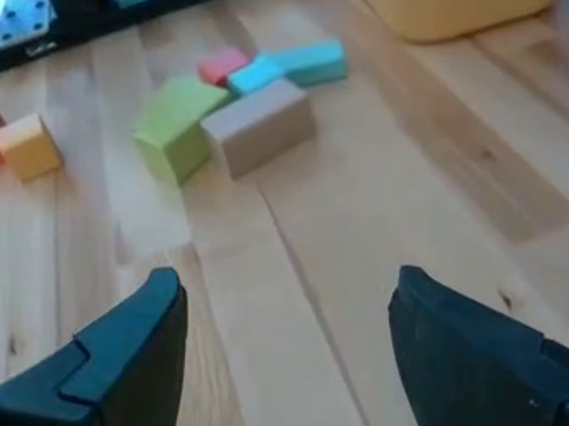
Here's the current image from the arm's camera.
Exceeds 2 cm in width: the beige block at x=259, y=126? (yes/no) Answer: yes
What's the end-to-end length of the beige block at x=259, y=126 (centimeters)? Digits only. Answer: 6.5
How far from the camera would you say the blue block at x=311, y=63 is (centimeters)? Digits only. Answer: 37.2
